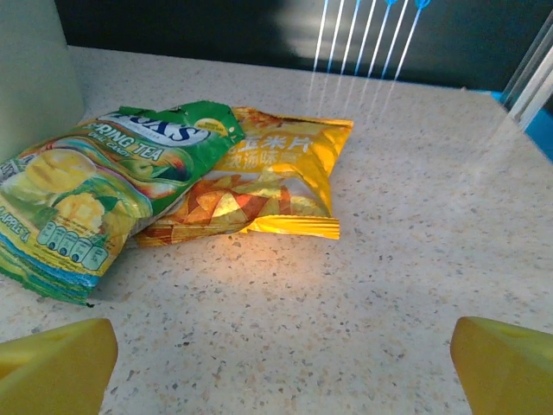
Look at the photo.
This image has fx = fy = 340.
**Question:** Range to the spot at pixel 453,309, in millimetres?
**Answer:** Around 201 mm.

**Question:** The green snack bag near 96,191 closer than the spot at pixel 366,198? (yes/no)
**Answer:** Yes.

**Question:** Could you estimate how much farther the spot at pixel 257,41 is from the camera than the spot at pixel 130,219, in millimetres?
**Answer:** Around 233 mm.

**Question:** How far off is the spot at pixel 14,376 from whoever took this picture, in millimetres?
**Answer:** Around 63 mm.

